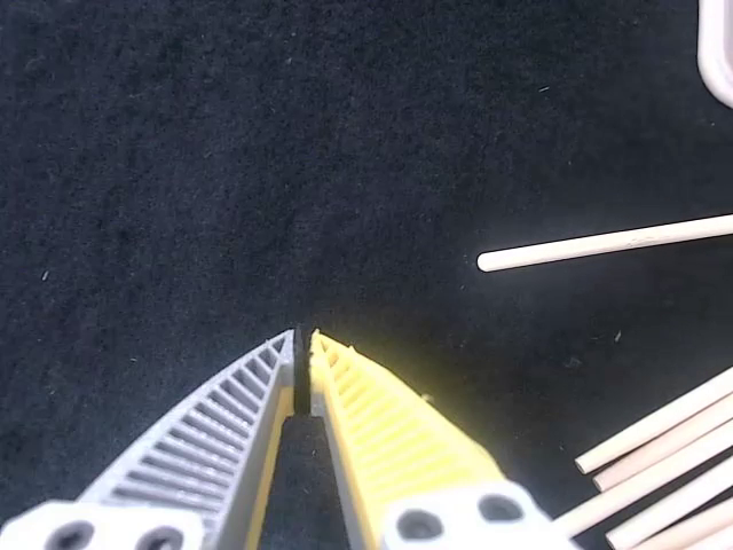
Q1. distance camera the spot at (x=86, y=34)
No need to be exact.
A1. The range from the camera to the spot at (x=86, y=34) is 0.19 m.

Q2. Estimate how far the spot at (x=58, y=528) lies from the spot at (x=86, y=34) in the physical scene. No need to be exact.
A2. A string stretched from the spot at (x=86, y=34) to the spot at (x=58, y=528) would measure 0.18 m.

Q3. Need depth of the spot at (x=363, y=250) from the camera. No need to be exact.
A3. The spot at (x=363, y=250) sits 0.17 m from the camera.

Q4. Under 0.4 m from the camera, the spot at (x=583, y=279)?
A4. yes

Q5. Depth of the spot at (x=596, y=315) from the viewer? No need to be exact.
A5. The spot at (x=596, y=315) appears at a camera distance of 0.16 m.

Q6. Where along the depth axis is the spot at (x=698, y=400), counting from the camera? No need to be exact.
A6. In this image, the depth of the spot at (x=698, y=400) is roughly 0.15 m.

Q7. I'd like the distance from the camera to the spot at (x=58, y=528). No need to be exact.
A7. In this image, the depth of the spot at (x=58, y=528) is roughly 0.07 m.

